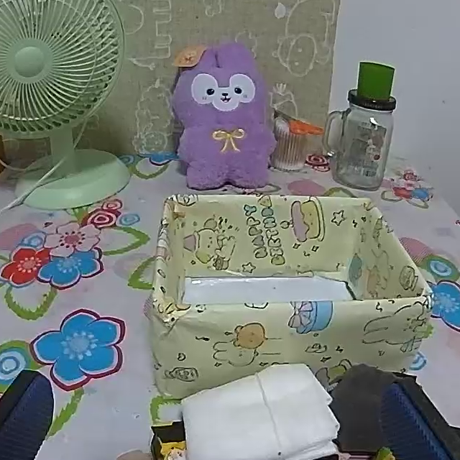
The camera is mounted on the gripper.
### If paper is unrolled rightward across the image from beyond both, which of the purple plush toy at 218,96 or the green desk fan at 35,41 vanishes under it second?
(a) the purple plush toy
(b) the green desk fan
a

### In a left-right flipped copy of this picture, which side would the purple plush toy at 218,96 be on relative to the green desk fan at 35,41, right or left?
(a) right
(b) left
b

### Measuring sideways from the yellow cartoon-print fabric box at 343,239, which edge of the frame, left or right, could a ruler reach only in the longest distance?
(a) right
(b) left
b

